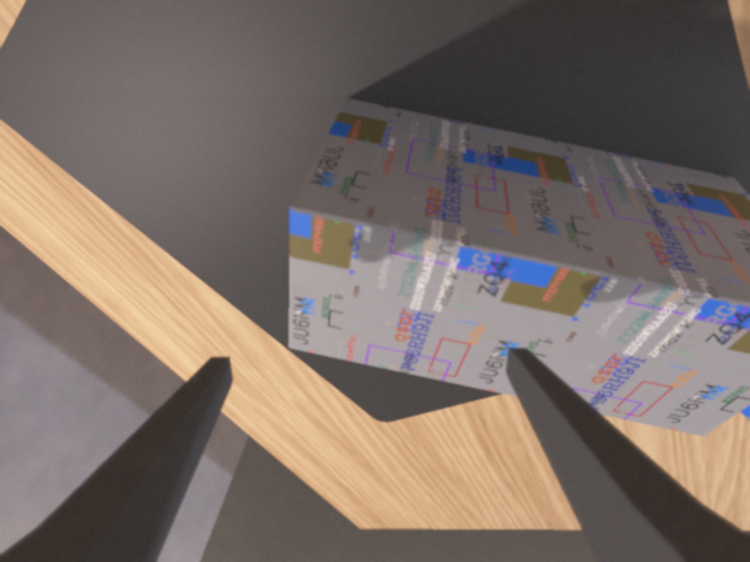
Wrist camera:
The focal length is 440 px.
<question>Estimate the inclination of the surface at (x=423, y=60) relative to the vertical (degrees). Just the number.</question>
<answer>90</answer>
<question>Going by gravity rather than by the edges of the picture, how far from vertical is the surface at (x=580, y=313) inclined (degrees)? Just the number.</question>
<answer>90</answer>
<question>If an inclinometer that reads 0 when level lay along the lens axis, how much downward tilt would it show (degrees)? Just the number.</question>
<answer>46</answer>
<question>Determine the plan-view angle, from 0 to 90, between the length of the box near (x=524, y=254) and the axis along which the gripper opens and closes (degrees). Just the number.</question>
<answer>9</answer>
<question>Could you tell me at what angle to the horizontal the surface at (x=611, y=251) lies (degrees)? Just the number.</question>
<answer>90</answer>
